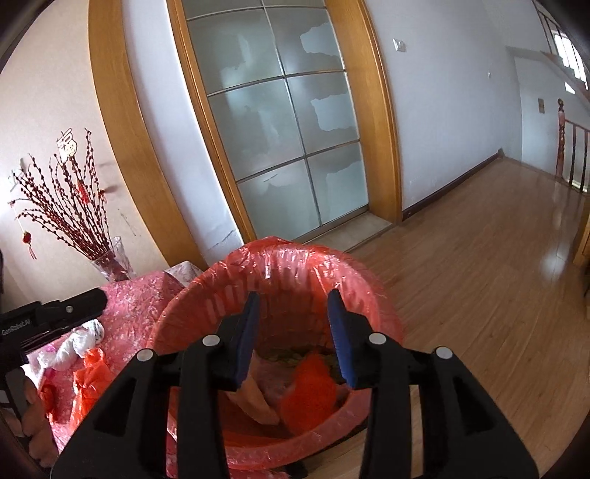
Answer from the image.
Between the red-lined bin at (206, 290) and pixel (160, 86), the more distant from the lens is pixel (160, 86).
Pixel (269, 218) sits 1.41 m from the camera.
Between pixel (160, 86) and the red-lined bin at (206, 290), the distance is 0.83 m.
